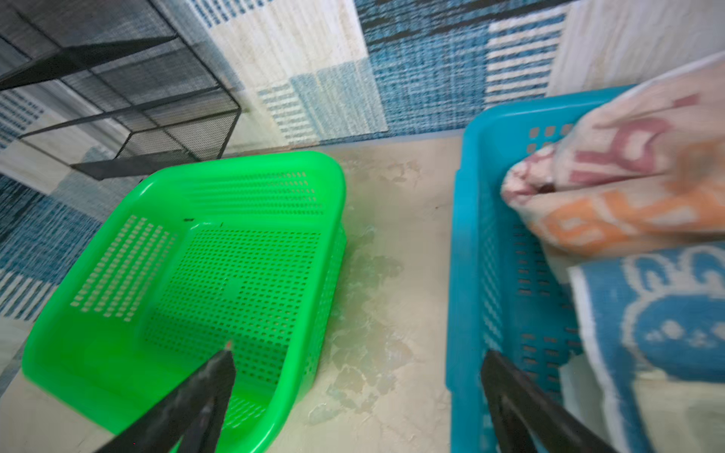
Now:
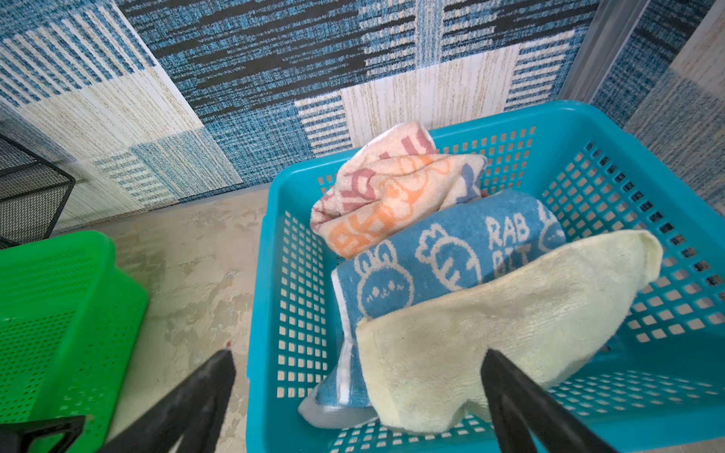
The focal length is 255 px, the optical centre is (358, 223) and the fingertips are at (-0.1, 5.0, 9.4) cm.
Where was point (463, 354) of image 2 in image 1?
out of view
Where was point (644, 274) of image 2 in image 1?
out of view
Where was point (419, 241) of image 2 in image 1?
out of view
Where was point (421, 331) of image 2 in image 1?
out of view
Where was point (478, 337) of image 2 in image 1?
out of view
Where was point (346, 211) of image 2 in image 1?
[574, 184]
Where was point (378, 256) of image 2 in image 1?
[692, 272]
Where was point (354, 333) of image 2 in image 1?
[624, 387]
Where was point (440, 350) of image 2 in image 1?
out of view
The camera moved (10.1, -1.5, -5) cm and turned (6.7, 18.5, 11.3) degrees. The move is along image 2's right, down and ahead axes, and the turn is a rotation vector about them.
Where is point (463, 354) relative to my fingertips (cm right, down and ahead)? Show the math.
Same point in image 1: out of view, so can't triangulate
Depth by eye ≈ 16.4 cm
Right of the camera ≈ 6.8 cm
Down from the camera ≈ 7.9 cm
From the fingertips = (right, down, depth) − fingertips = (6.8, 7.9, 16.4) − (-0.1, 5.0, 9.4) = (6.9, 2.9, 7.0) cm
Between the fingers? no
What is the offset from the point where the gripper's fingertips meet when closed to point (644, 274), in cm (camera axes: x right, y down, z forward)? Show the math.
Same point in image 1: out of view, so can't triangulate
Depth by eye ≈ 21.4 cm
Right of the camera ≈ 24.0 cm
Down from the camera ≈ 4.0 cm
From the fingertips = (right, down, depth) − fingertips = (24.0, 4.0, 21.4) − (-0.1, 5.0, 9.4) = (24.1, -1.0, 12.0) cm
Between the fingers? no
